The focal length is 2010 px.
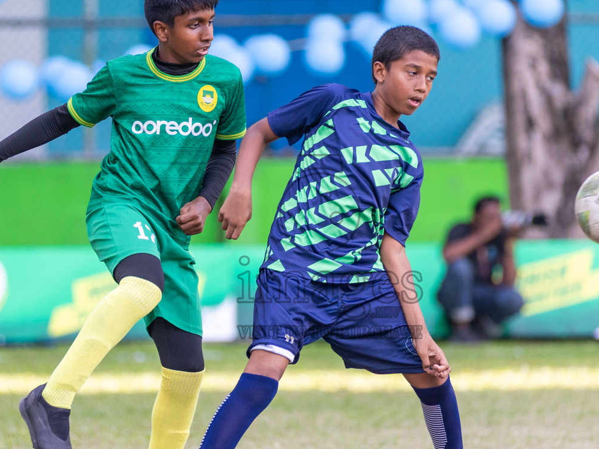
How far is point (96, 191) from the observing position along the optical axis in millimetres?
7080

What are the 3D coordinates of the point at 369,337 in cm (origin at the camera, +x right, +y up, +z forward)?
(23, -38, 669)

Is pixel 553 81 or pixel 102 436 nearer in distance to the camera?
pixel 102 436

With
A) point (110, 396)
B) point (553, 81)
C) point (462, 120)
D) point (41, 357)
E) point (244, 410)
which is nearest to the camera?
point (244, 410)

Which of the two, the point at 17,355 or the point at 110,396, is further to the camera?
the point at 17,355

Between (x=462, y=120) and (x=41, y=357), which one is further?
(x=462, y=120)

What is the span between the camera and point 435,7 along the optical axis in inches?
757

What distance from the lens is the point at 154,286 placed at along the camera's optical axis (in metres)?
6.52

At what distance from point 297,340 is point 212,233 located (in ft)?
56.0

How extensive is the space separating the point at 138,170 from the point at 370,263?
2.85 feet

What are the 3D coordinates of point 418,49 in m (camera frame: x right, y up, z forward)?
(0.40, 0.58, 6.71)

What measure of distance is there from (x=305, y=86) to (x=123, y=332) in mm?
21361

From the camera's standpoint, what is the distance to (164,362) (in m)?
7.13

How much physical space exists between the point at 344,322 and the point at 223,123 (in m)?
1.00

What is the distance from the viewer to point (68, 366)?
635 centimetres

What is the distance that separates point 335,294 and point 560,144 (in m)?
15.9

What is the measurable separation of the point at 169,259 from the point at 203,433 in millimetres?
4323

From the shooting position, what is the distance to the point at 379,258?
694cm

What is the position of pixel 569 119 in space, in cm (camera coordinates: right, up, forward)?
(299, 117, 2228)

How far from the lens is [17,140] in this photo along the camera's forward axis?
685cm

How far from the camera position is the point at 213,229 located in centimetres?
2339

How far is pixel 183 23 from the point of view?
674cm

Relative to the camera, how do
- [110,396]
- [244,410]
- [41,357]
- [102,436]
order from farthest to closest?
[41,357]
[110,396]
[102,436]
[244,410]
